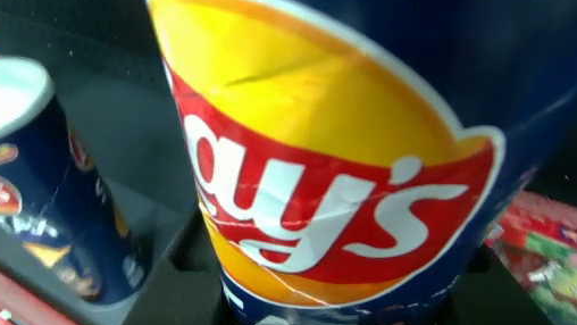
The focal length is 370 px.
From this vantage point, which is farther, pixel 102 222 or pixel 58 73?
pixel 58 73

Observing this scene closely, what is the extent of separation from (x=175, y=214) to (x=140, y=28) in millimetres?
274

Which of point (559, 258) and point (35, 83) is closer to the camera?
point (35, 83)

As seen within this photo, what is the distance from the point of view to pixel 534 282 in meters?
0.30

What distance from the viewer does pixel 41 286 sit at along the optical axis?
35.0 centimetres

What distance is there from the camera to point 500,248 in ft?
0.97

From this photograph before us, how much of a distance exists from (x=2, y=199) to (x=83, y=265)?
0.09 m

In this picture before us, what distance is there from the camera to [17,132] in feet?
0.63

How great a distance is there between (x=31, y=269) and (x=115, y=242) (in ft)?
0.48

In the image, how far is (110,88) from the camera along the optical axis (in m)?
0.59

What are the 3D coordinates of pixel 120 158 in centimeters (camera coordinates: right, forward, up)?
(-21.2, 47.1, 0.5)

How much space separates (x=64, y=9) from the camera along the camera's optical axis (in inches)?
22.38

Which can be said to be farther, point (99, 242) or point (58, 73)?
point (58, 73)

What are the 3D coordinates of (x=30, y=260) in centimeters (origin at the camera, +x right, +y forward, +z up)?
(-25.9, 37.0, -9.9)

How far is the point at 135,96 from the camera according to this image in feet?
1.88

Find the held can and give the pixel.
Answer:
(360, 159)

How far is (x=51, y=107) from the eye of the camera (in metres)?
0.21

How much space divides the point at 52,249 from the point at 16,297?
0.500 ft
